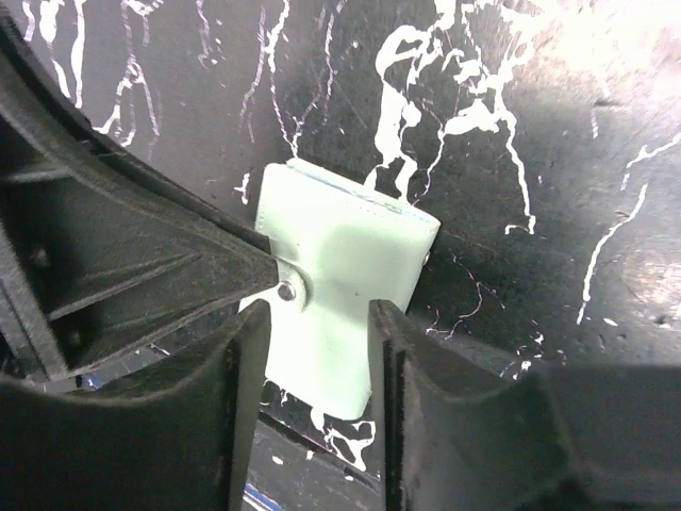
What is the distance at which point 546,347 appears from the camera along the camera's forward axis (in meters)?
0.166

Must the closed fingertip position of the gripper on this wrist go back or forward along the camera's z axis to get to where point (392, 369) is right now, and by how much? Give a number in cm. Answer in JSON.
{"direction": "back", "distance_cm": 6.2}

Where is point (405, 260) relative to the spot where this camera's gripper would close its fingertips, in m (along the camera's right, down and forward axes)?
(0.033, -0.016, 0.015)

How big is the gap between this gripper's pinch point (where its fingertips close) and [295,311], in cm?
4.3

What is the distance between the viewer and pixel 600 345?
156 mm

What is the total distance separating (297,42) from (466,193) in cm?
9.5

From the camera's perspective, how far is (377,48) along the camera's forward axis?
161 mm

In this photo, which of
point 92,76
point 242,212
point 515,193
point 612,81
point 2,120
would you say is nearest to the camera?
point 2,120

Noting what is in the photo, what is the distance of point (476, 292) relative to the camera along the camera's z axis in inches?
6.78

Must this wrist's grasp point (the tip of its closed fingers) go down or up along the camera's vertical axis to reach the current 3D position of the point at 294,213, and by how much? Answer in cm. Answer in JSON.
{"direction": "up", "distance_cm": 3.6}

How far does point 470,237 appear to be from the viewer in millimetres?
167

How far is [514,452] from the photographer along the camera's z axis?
4.0 centimetres

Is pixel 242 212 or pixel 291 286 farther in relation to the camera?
pixel 242 212

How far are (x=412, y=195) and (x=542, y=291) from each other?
6.3 cm

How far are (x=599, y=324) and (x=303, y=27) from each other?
165 millimetres

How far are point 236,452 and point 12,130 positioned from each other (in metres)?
0.096

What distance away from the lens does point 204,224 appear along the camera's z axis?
143 millimetres

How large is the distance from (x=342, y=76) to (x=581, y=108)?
0.090 metres

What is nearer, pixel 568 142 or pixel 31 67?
pixel 31 67

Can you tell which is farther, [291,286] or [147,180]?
[291,286]

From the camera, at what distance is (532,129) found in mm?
146

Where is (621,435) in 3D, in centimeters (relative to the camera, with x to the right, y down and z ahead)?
(2.1, 1.3, 3.1)

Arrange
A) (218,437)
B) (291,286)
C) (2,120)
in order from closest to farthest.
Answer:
(218,437)
(2,120)
(291,286)

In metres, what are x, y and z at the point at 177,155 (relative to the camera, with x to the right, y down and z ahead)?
(-0.088, -0.056, 0.224)

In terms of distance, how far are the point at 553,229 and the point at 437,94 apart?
0.216 feet

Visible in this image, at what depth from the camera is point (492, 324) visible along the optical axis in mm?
173

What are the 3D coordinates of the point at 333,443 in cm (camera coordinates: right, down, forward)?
(-0.4, 10.4, 23.5)
